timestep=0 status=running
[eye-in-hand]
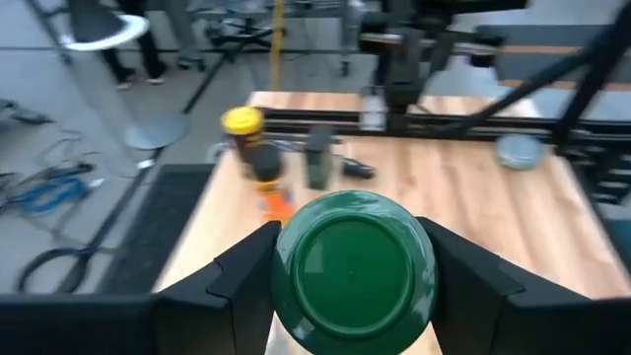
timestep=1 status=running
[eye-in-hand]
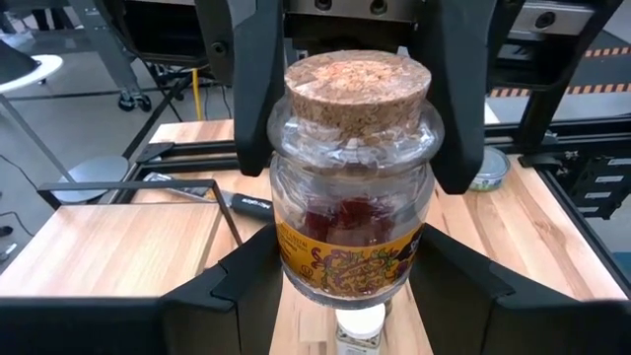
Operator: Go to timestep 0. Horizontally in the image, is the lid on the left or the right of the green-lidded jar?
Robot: left
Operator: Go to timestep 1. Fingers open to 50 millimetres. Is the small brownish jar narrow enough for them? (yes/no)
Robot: yes
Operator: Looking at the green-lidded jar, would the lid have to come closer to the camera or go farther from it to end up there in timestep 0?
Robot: closer
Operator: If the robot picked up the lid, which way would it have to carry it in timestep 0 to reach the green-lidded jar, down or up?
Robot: down
